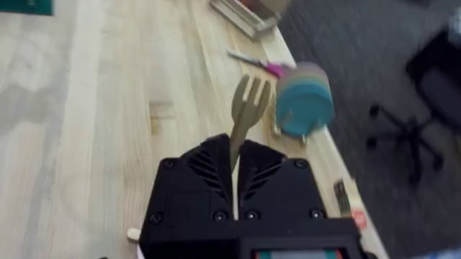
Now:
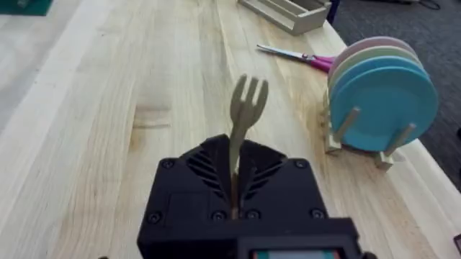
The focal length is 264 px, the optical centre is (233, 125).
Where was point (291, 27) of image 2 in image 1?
[251, 35]
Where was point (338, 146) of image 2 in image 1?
[279, 133]
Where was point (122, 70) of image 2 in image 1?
[131, 72]
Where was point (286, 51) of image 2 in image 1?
[248, 57]
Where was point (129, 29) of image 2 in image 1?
[127, 32]
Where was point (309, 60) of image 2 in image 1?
[264, 66]
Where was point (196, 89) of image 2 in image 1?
[187, 88]
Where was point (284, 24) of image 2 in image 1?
[246, 32]
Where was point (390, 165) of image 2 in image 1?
[307, 144]
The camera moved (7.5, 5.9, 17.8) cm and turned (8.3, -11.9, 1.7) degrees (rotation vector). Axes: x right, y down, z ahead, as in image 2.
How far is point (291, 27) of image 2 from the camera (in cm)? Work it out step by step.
In image 1: (251, 35)
Lens distortion: small
Without the rotation = (251, 35) rotated by (-8.3, 11.9, -1.7) degrees = (304, 72)
Parallax in y = 72 - 27 = 45 px
Pixels from centre = 72 - 125 = -53 px
Depth = (focal length · move down - pixels from centre · move ahead) / parallax = (264 · 5.9 - (-53) · 17.8) / 45 = (1557.6 - (-943.4)) / 45 = 2501 / 45 = 55.6 cm
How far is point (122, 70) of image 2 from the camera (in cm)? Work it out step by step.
In image 1: (131, 72)
Lens distortion: small
Without the rotation = (131, 72) rotated by (-8.3, 11.9, -1.7) degrees = (191, 115)
Parallax in x = 191 - 122 = 69 px
Pixels from centre = 191 - 233 = -42 px
Depth = (focal length · move right - pixels from centre · move ahead) / parallax = (264 · 7.5 - (-42) · 17.8) / 69 = (1980 - (-747.6)) / 69 = 2727.6 / 69 = 39.5 cm
